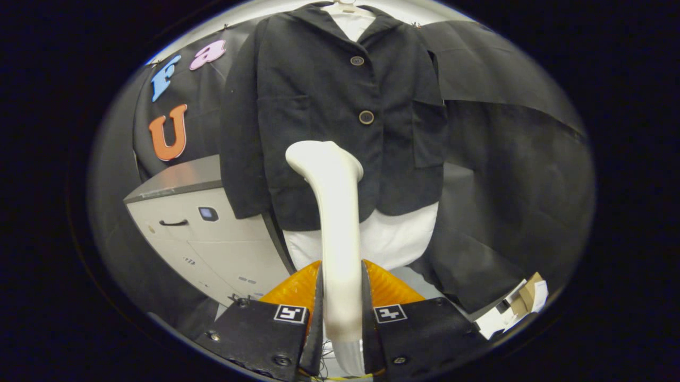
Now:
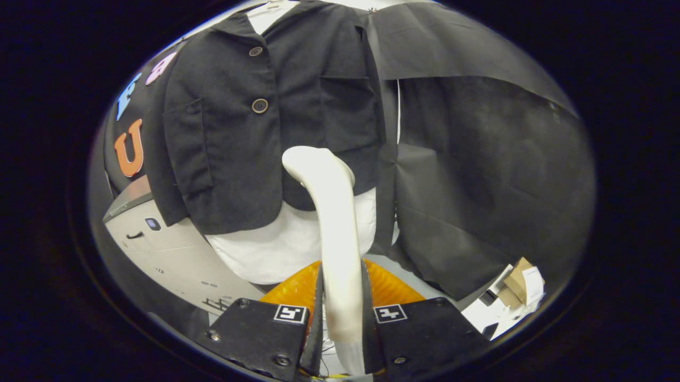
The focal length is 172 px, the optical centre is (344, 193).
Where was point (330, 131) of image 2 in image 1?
[417, 150]
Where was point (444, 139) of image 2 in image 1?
[483, 160]
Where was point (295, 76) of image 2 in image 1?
[392, 96]
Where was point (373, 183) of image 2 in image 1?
[438, 198]
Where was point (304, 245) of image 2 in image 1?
[378, 247]
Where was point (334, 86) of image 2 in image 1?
[422, 109]
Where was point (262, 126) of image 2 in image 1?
[367, 136]
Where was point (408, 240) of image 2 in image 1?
[436, 254]
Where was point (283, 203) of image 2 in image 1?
[374, 208]
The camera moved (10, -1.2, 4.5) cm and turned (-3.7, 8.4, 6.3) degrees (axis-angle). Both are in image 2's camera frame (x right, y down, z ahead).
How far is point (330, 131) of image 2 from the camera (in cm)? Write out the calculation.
In image 1: (417, 150)
Lens distortion: too large to triangulate
Estimated depth ≈ 24.6 cm
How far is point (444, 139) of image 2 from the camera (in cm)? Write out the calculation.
In image 1: (483, 160)
Lens distortion: too large to triangulate
Estimated depth ≈ 63.3 cm
